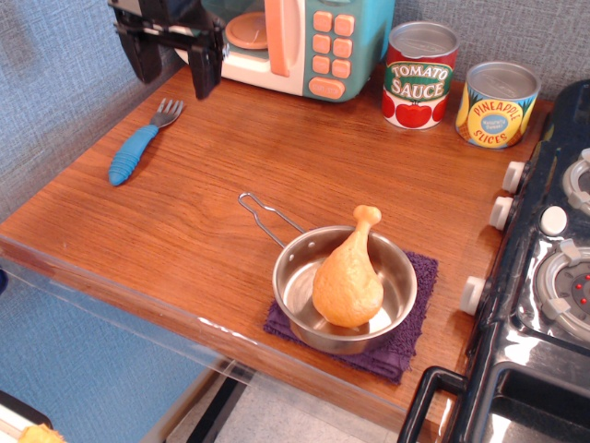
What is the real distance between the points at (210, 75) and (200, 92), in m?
0.02
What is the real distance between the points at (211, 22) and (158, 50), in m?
0.08
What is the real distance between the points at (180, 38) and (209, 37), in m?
0.03
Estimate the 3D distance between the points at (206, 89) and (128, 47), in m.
0.07
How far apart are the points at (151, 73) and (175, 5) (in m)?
0.08
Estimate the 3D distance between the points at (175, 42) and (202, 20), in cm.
3.2
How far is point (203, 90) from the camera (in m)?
0.45
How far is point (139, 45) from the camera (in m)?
0.45
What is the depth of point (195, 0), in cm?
42.9
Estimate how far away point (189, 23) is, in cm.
41.1
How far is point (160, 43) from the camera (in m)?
0.44
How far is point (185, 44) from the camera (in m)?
0.43
